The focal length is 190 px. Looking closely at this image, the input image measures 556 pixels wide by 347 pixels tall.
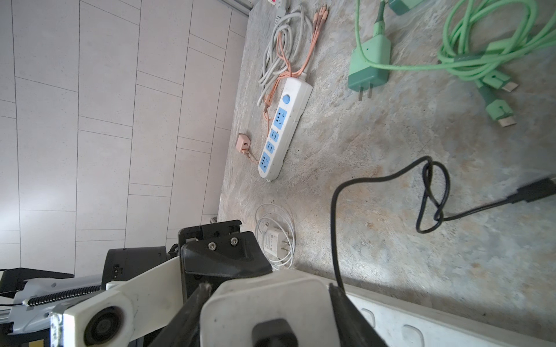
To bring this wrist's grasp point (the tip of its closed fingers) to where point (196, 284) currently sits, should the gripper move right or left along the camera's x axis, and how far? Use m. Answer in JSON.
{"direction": "left", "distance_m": 0.062}

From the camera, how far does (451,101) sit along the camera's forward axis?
18.4 centimetres

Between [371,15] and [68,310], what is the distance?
16.33 inches

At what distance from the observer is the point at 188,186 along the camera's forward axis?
75.5 cm

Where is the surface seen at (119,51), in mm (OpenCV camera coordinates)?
(-430, -370, 569)

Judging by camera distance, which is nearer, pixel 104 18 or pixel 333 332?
pixel 333 332

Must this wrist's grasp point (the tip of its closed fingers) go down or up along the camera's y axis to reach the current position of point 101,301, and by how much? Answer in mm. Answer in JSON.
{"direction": "down", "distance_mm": 19}

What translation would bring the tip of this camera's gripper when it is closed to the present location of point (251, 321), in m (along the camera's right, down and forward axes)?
(-0.005, -0.006, -0.025)

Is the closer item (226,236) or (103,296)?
(103,296)

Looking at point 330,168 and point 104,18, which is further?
point 104,18

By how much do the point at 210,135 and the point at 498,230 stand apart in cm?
74.3

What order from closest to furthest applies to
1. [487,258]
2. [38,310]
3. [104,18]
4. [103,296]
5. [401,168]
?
[103,296] < [487,258] < [401,168] < [38,310] < [104,18]

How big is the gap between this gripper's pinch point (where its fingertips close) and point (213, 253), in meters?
0.072

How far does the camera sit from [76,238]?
63.6 cm

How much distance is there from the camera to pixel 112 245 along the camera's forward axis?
689 millimetres

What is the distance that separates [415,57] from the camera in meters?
0.213

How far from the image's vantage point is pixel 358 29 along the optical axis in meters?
0.250

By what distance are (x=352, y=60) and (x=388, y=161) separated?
13.1 centimetres

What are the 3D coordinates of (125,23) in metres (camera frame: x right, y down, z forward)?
(-0.405, -0.439, 0.558)

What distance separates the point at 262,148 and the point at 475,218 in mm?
400

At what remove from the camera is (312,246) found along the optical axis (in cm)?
32.2

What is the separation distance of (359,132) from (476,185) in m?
0.130

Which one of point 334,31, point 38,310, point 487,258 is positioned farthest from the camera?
point 334,31

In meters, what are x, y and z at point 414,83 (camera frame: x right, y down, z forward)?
(0.159, -0.106, 0.212)

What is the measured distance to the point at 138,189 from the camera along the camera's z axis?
679mm

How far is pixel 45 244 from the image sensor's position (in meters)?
0.603

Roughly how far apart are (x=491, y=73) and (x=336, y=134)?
0.159 m
